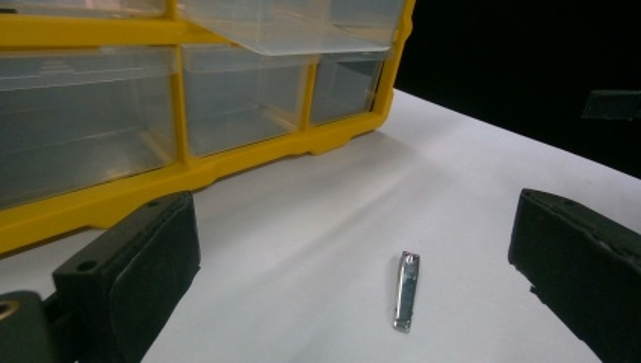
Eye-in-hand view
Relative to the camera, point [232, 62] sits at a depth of 21.9 cm.
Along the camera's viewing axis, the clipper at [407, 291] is 19.8 cm out.
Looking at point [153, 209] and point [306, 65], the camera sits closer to point [153, 209].
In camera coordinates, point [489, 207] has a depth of 30.4 cm.
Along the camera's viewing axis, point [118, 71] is 17.3 cm out.
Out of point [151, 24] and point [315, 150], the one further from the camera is point [315, 150].
